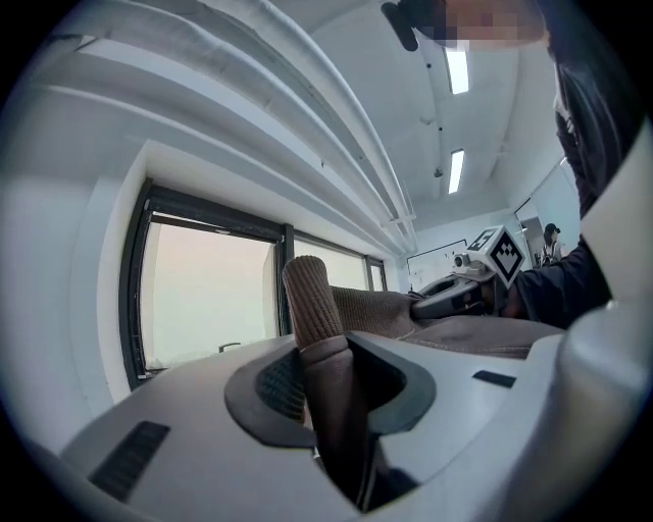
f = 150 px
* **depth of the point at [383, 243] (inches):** 95.3
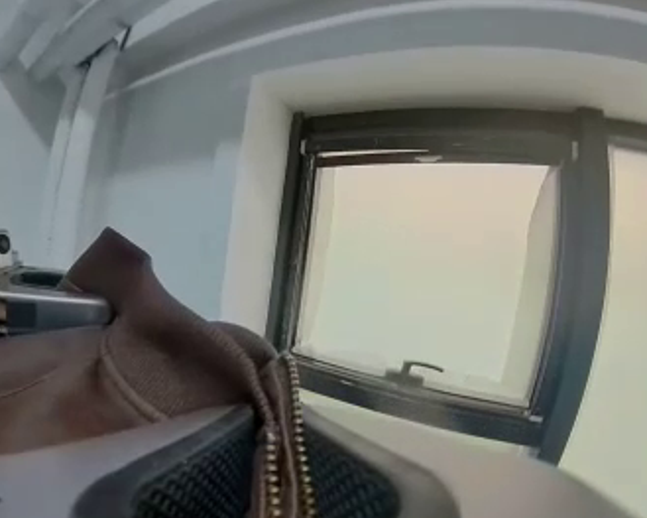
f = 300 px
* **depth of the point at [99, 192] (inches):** 40.4
